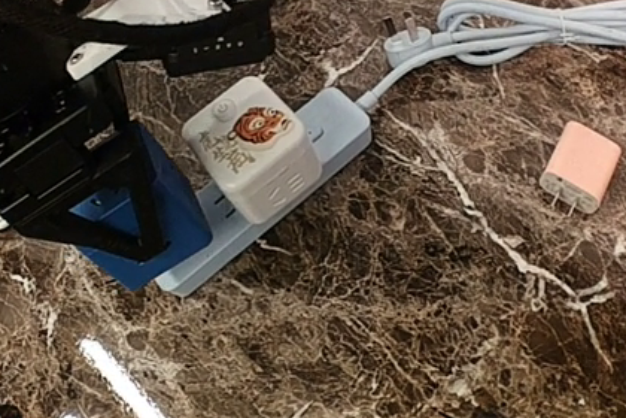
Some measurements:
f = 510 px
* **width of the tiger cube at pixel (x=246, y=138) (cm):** 6
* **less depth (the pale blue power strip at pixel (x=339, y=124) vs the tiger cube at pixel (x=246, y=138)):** tiger cube
